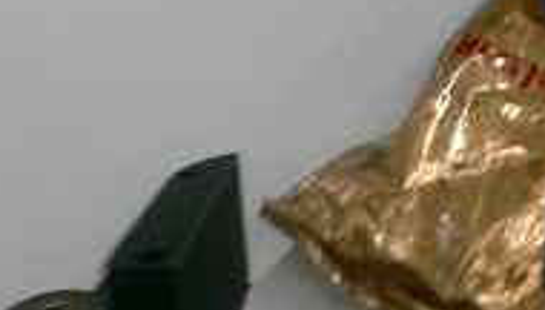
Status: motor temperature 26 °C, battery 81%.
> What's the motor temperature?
26 °C
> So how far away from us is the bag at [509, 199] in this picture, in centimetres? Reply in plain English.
Maybe 16.4 centimetres.
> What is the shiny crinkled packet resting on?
A plain, pale grey surface.
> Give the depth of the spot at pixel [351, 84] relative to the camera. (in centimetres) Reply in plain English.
Roughly 23.6 centimetres.
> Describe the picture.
A dark gripper finger at the lower left points towards a crinkled gold packet with red lettering on a pale grey surface.
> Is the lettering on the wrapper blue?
No, it's red.
